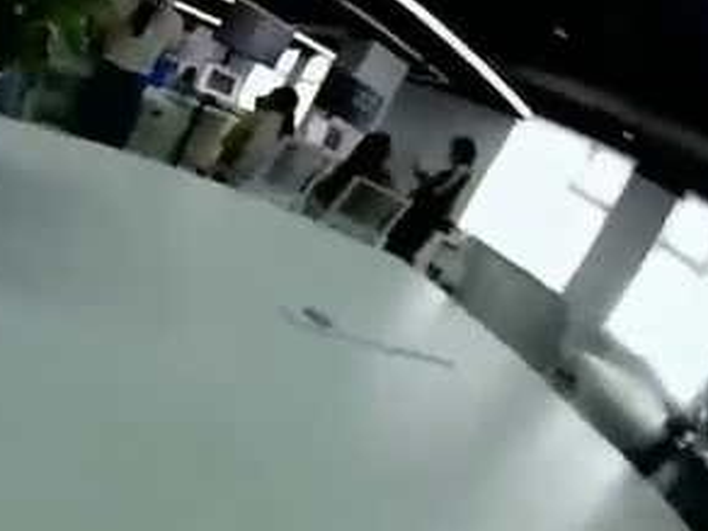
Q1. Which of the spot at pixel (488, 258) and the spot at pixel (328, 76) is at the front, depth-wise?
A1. spot at pixel (488, 258)

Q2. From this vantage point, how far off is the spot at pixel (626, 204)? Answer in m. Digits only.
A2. 4.82

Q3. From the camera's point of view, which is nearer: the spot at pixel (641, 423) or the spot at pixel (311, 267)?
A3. spot at pixel (311, 267)

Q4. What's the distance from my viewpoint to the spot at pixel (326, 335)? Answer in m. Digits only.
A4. 0.55

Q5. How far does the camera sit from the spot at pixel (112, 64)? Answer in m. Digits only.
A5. 2.25

